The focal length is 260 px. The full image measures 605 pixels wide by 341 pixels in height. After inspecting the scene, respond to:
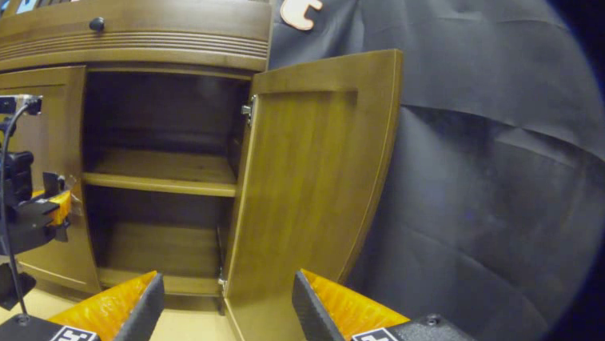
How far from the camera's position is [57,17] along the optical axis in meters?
0.197

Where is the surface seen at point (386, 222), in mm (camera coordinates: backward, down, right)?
(-869, 204, 311)

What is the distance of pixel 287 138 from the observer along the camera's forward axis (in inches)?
11.69

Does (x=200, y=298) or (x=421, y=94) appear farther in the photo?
(x=421, y=94)

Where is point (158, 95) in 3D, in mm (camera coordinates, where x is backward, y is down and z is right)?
(-601, -246, -387)

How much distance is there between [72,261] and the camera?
32.9 centimetres

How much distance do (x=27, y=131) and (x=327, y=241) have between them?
19.72 inches

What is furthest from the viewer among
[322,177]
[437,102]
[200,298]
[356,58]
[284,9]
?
[284,9]

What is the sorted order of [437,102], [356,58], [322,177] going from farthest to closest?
1. [437,102]
2. [322,177]
3. [356,58]

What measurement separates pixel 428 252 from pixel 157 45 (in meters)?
0.891

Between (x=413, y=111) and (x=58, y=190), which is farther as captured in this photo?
(x=413, y=111)

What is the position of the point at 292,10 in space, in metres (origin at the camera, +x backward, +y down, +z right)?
(-0.885, -0.756, 0.018)

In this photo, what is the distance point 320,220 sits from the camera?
0.764ft

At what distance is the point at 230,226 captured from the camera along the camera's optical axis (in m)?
0.471

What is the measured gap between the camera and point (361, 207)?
18.8cm

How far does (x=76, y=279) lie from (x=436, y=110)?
1.103 metres

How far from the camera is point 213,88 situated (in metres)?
0.663

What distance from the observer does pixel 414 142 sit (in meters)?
0.792

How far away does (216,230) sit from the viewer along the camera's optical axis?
0.765 m

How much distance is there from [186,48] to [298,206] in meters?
0.308

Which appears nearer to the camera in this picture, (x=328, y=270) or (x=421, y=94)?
(x=328, y=270)

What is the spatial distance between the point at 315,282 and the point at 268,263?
0.675 feet

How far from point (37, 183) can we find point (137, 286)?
1.331ft
